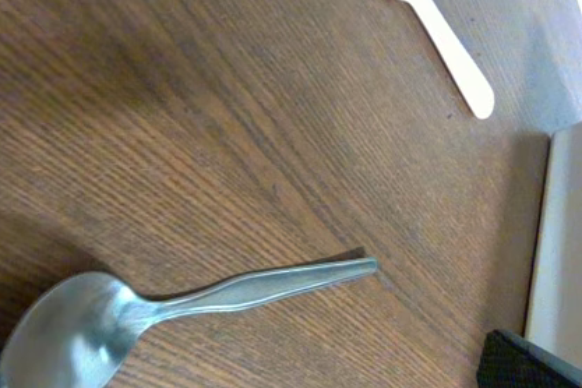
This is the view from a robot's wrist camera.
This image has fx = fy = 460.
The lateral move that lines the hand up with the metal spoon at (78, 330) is 4.0 centimeters left.
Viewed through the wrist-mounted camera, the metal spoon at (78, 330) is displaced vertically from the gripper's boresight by 0.3 centimeters up.
